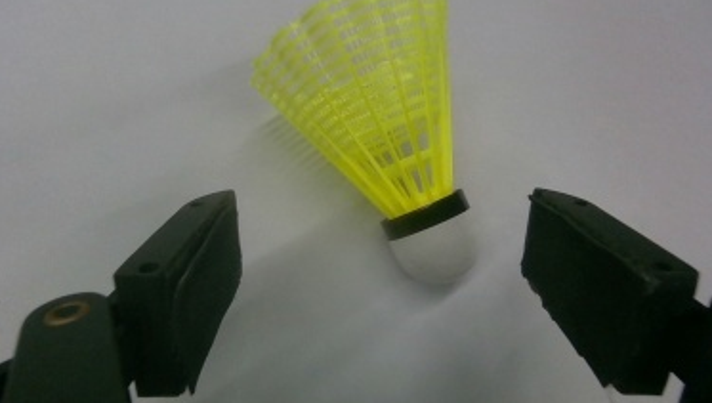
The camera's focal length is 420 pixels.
Q: quick check: the point at 279,56 or the point at 460,157 closer to cam? Return JSON.
A: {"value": "point at 279,56"}
Q: What's the distance from my viewpoint to the point at 138,241, in centimeters? Return JSON.
A: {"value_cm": 12.4}
Q: What distance separates the point at 304,316 from the camera, in centimeters? Return JSON.
A: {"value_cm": 12.3}
Q: I'd like to know the distance between the point at 163,195 and the point at 279,56. (in centimeters) Return JSON.
A: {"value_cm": 6.0}
